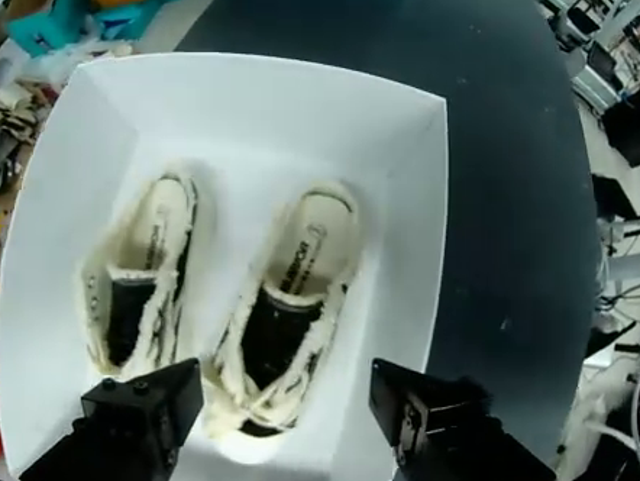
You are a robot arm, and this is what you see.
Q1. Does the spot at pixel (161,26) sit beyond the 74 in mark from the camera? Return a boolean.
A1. False

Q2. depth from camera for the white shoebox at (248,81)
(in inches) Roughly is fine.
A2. 8 in.

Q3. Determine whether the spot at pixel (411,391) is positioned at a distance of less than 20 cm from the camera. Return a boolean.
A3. True

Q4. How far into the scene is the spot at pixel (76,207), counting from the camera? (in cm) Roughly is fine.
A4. 21 cm.

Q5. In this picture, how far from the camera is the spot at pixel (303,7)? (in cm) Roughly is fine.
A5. 36 cm.

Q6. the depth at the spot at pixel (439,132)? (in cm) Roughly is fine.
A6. 19 cm.

